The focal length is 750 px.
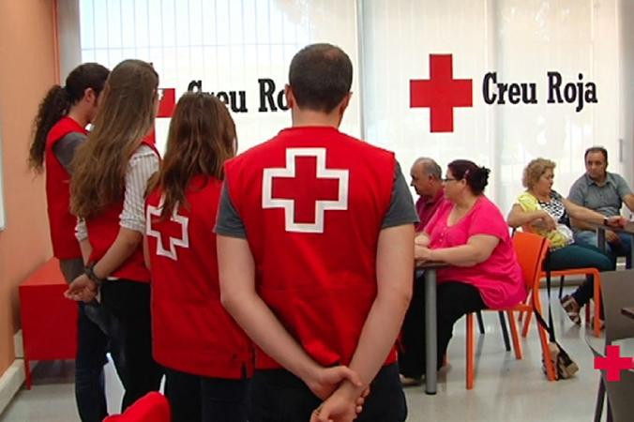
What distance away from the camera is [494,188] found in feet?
17.0

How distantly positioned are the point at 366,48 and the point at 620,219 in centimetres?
193

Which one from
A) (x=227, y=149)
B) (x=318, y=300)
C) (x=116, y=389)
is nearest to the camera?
(x=318, y=300)

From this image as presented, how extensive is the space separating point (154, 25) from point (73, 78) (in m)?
2.62

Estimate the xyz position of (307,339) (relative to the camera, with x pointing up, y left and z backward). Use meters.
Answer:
(-0.22, 0.02, -1.29)

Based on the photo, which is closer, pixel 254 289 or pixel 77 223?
pixel 254 289

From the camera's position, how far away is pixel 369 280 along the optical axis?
4.28 ft

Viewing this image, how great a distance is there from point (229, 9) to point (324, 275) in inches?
152

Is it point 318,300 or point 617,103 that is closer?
point 318,300

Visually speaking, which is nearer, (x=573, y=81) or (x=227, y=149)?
(x=227, y=149)

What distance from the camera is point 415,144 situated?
505cm

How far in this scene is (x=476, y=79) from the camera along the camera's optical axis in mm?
5066

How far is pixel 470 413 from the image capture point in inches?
120

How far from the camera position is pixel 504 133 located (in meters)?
5.12

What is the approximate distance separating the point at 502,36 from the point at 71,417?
3.61 meters

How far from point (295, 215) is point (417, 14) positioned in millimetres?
3985

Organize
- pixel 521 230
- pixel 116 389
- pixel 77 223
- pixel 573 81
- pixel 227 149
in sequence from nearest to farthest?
pixel 227 149
pixel 77 223
pixel 116 389
pixel 521 230
pixel 573 81

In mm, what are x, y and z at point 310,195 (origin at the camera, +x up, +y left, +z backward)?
(26, 10, -1263)

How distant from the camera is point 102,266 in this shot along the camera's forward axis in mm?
1947

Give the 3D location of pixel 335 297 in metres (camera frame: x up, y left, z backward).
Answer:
(-0.15, -0.03, -1.29)

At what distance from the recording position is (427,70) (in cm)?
501

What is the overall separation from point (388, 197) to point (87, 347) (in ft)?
4.45

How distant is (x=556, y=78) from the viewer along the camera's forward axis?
512 cm
